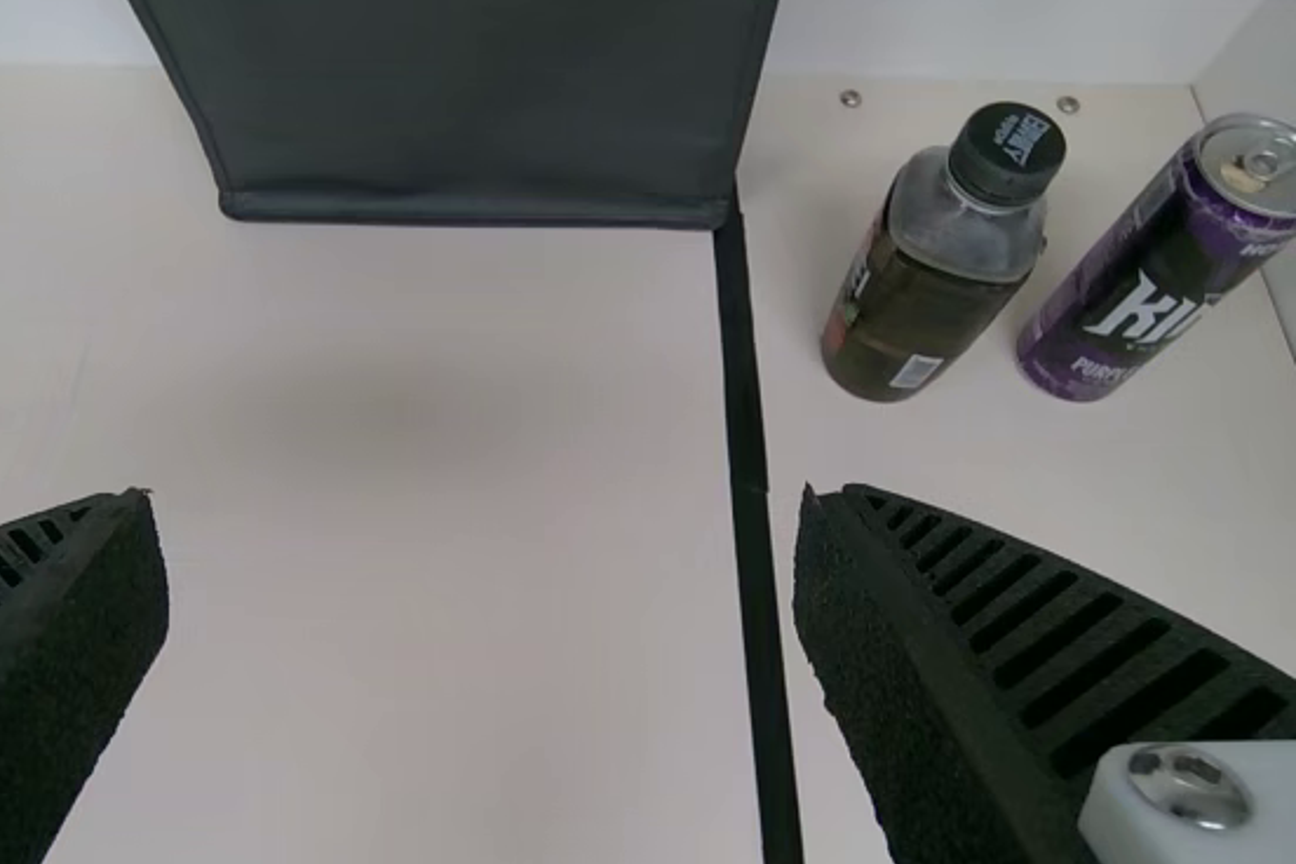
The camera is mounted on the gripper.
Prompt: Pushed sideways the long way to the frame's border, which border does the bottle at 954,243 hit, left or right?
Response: left

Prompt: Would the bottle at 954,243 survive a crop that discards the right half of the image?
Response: no

